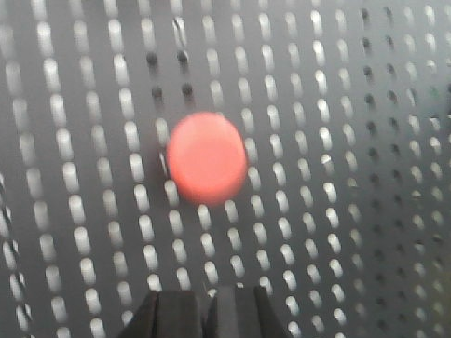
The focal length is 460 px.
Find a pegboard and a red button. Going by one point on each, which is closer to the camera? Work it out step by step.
Pegboard: at (369, 216), depth: about 28.4 cm
Red button: at (208, 165), depth: about 22.1 cm
Depths: 22.1 < 28.4
Closer: red button
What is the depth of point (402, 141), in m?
0.285
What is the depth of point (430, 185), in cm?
29.9
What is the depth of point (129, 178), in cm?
22.9
